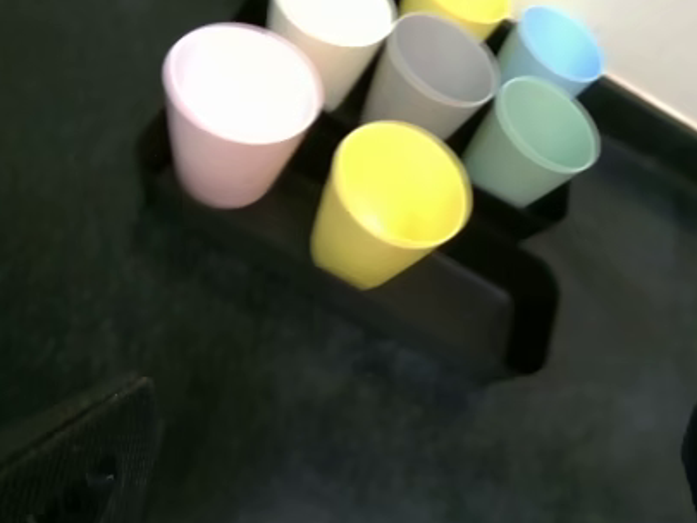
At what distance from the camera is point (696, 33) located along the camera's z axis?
1.529 feet

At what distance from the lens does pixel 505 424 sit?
0.36 metres

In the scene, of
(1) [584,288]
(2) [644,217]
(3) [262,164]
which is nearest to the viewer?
(3) [262,164]

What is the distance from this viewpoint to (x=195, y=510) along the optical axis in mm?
277

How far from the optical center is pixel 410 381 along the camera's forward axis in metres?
0.35

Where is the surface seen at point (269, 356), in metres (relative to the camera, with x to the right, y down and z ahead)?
(-0.044, 0.054, 0.325)

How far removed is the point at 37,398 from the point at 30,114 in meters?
0.17

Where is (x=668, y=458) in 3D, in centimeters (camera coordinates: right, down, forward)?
(23.1, 14.2, 38.5)

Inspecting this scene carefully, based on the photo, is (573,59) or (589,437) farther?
(573,59)

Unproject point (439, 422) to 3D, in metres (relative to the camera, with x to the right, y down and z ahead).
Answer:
(0.057, 0.099, 0.341)

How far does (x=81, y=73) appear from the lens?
0.37 metres

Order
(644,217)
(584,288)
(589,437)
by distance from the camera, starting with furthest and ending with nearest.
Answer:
(644,217)
(584,288)
(589,437)

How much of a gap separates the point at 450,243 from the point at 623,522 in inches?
8.43

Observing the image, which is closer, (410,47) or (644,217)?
(410,47)

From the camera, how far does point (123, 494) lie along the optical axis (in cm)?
9.3

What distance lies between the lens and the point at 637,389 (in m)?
0.41

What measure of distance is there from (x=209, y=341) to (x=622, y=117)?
45.0 cm

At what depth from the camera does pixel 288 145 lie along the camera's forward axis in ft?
0.98

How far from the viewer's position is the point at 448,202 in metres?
0.32

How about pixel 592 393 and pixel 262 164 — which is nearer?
pixel 262 164

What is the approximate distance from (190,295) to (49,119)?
0.14m

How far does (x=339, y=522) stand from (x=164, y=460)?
94mm

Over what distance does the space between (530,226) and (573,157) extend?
0.193 ft
